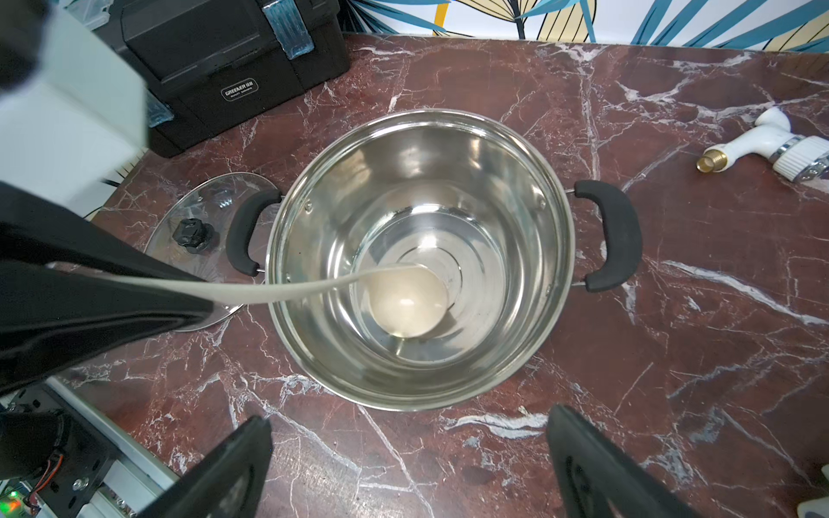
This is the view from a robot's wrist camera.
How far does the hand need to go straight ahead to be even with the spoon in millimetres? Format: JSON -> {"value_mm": 187}
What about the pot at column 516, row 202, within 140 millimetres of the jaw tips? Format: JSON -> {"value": false}
